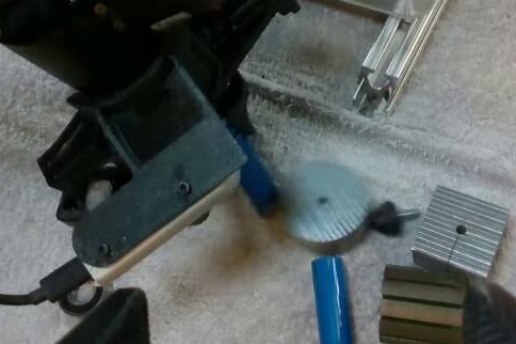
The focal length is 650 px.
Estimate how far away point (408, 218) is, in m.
0.37
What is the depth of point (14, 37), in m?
0.25
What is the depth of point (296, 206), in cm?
37.7
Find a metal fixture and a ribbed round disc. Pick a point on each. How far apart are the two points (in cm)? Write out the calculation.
Metal fixture: pixel (463, 228), depth ≈ 33.9 cm
Ribbed round disc: pixel (329, 201), depth ≈ 36.5 cm
Offset in the image plane ≈ 6.8 cm
Depth offset = 36.5 − 33.9 = 2.6 cm
Straight-line distance = √(offset in the image plane² + depth offset²) = √(6.8² + 2.6²) = 7.3 cm
